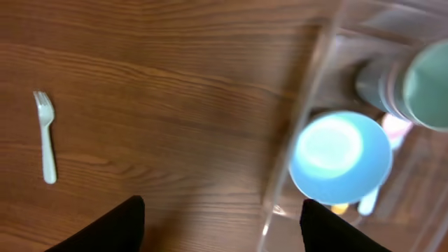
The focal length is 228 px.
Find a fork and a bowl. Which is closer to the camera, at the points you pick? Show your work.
Fork: at (46, 136), depth ≈ 36.7 cm
Bowl: at (341, 157), depth ≈ 31.6 cm
Compare the depths: 31.6 < 36.7
Closer to the camera: bowl
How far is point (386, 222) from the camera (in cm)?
35.3
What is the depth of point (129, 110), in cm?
35.2
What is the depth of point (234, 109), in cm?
33.6
